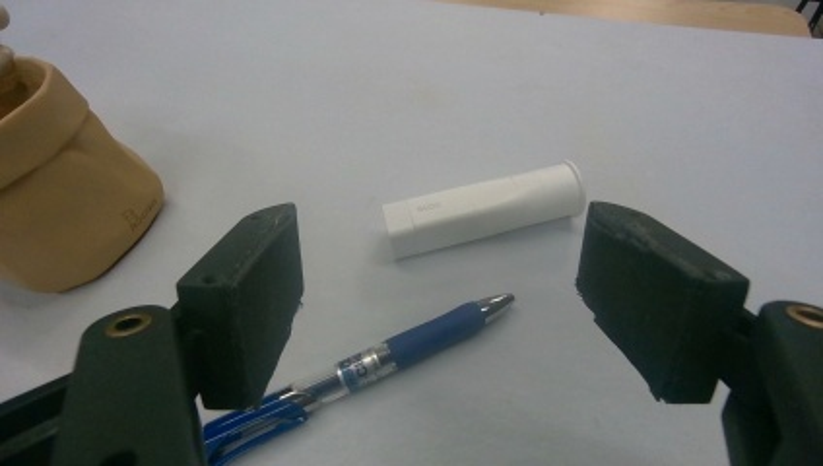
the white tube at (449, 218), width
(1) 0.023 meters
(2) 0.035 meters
1
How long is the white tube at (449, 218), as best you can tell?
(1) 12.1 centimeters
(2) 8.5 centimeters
2
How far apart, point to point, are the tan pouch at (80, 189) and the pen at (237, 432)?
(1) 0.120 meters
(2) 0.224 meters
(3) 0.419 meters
1
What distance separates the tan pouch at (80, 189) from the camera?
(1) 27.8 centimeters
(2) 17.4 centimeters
2
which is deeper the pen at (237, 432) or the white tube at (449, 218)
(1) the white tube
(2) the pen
1
